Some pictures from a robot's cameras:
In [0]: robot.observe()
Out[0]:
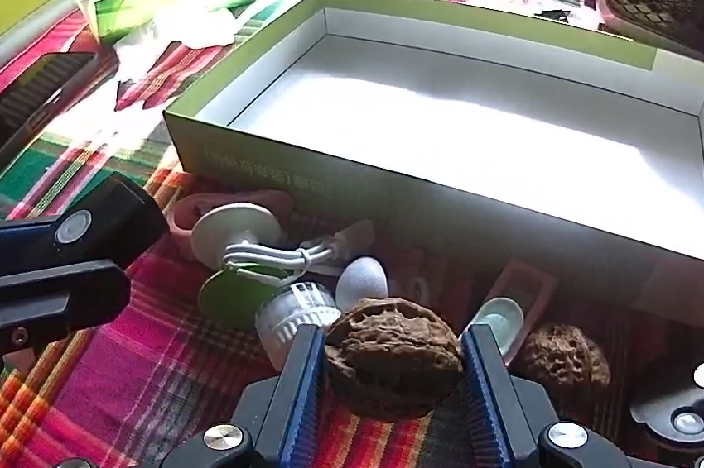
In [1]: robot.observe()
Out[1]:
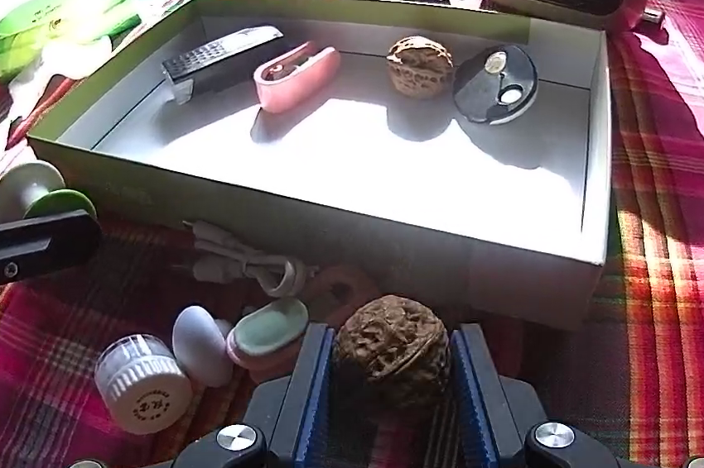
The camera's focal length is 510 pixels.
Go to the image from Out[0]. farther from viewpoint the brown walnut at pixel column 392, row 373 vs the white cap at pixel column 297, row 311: The white cap.
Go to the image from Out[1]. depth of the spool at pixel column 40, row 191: 152 mm.
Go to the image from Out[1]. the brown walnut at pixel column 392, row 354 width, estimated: 27 mm.
